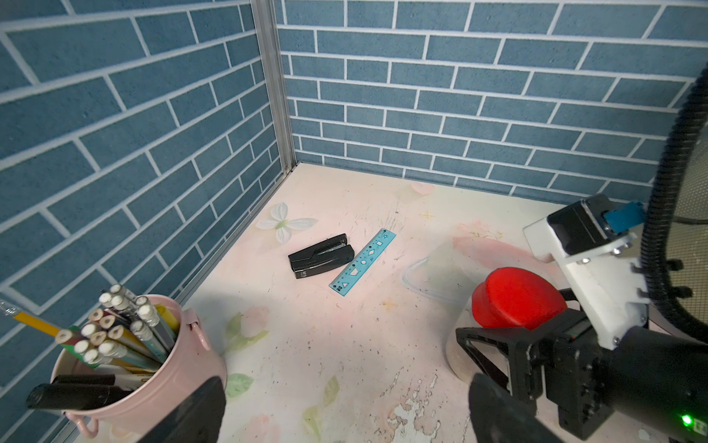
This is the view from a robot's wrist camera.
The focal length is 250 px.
Question: The blue ruler located at <361, 263> is how far from the camera?
Answer: 411 mm.

Question: The pink pencil cup located at <183, 356> is how far from the camera?
Answer: 220 mm.

Question: The red-capped jar located at <512, 302> is how far from the camera?
Answer: 209 mm.

Question: The point at <125, 390> is how far from the camera?
Answer: 201 mm.

Question: The black stapler located at <319, 257> is how far from the camera?
Answer: 391 mm.

Question: The point at <328, 87> is how far from the camera?
Answer: 526 mm.

Question: Depth-wise, how much farther is the point at <172, 91> than the point at <57, 124>?
Answer: 107 mm.

Question: I need the actual distance from the blue ruler located at <361, 263> to the point at <125, 390>, not the on-screen one.
Answer: 303 mm.

